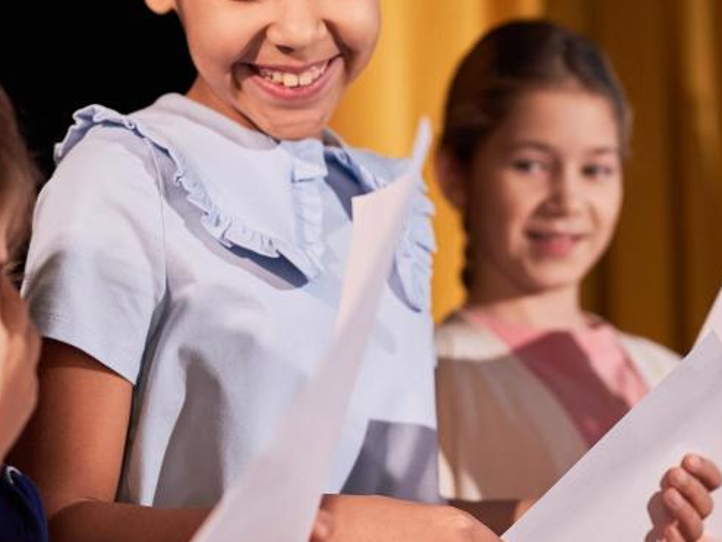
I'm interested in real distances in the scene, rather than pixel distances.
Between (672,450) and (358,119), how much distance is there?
1.22 m

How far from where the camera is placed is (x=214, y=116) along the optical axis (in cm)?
137

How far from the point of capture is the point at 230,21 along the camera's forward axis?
1.32 meters

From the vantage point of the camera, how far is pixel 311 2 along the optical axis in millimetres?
1330

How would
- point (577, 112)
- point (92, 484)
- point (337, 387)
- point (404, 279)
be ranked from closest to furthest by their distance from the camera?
point (337, 387), point (92, 484), point (404, 279), point (577, 112)

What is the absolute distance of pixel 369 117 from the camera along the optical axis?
7.94 feet

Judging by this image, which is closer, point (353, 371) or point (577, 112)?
point (353, 371)

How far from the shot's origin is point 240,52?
1335 mm

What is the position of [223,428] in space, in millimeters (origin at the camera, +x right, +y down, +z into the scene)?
(-93, 106, 1270)

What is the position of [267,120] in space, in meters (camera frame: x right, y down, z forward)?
(-0.07, -0.11, 1.36)

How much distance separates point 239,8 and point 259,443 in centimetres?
31

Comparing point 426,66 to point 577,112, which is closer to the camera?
point 577,112

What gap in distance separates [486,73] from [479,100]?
0.03 m

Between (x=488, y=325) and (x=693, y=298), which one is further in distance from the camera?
(x=693, y=298)

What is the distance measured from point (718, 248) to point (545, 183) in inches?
35.3

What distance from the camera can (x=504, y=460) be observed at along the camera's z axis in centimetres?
181

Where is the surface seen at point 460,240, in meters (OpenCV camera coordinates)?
(0.13, -0.04, 2.50)

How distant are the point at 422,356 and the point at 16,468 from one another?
1.09ft

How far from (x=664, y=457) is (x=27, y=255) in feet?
1.50

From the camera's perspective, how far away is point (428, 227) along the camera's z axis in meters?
1.54

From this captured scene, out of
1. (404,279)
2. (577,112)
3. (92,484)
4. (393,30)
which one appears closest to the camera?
(92,484)

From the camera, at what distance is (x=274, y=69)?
135cm

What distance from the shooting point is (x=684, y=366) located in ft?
3.88
